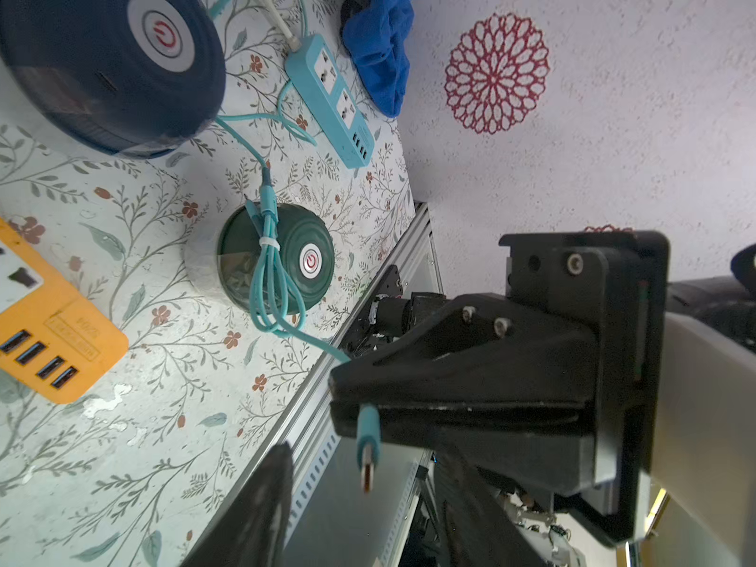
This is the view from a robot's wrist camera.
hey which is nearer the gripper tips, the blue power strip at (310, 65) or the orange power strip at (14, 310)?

the orange power strip

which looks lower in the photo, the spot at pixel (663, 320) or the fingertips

the fingertips

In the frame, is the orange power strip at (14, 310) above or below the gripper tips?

above

